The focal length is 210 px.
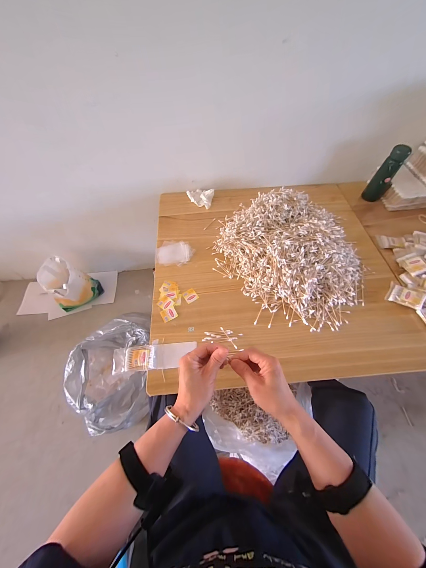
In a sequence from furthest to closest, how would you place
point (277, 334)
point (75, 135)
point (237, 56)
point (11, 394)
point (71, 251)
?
1. point (71, 251)
2. point (11, 394)
3. point (75, 135)
4. point (237, 56)
5. point (277, 334)

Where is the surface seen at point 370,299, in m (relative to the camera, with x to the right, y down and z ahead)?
(0.501, 0.048, 0.667)

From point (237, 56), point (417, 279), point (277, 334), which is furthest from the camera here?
point (237, 56)

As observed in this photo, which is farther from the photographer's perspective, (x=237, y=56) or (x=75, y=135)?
(x=75, y=135)

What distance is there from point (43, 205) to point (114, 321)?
4.369 ft

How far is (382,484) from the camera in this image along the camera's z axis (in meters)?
0.82

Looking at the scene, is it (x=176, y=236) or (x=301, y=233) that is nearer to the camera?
(x=301, y=233)

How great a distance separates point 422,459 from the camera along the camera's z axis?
2.739 ft

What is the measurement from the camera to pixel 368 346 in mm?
594

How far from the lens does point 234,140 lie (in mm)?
1128

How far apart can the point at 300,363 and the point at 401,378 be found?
2.683 ft

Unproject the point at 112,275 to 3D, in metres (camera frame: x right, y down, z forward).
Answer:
(-0.787, -0.070, 1.645)

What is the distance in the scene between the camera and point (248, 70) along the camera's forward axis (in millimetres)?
930

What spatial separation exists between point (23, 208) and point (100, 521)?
7.213 feet

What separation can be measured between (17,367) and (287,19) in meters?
2.41

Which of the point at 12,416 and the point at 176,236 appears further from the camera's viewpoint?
the point at 12,416

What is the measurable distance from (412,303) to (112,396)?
116.0 centimetres

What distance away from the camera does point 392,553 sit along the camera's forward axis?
236 mm

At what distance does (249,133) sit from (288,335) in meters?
1.05

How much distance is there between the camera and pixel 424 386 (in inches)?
38.44

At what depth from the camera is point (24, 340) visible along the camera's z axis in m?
1.66

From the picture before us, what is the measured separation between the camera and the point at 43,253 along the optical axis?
1.96 metres

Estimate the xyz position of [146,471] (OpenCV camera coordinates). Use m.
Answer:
(-0.087, 0.245, 0.273)
